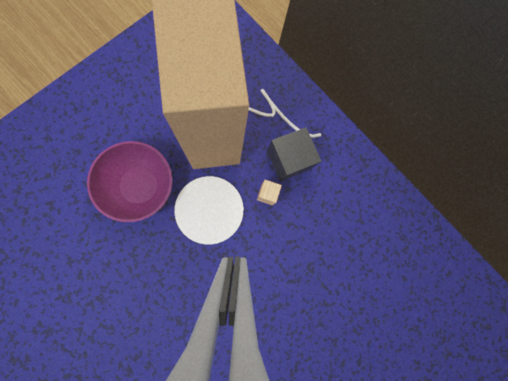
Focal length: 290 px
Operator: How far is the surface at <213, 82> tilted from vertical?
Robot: 90°
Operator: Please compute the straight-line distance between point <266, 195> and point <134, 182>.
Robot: 18 cm
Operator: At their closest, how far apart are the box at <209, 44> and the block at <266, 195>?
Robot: 4 cm
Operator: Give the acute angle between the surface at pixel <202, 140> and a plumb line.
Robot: 0°
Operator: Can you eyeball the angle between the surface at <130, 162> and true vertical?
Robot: 51°
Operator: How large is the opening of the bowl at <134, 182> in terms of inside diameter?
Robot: 10 cm
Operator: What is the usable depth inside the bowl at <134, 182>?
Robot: 3 cm
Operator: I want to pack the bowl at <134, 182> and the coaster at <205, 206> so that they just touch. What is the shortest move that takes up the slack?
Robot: 2 cm
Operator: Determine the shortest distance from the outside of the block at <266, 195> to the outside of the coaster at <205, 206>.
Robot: 2 cm
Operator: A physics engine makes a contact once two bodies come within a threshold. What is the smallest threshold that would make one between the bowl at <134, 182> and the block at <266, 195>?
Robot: 11 cm
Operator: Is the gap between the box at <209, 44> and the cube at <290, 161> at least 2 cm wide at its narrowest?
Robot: yes
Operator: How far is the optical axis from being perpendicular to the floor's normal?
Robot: 80°
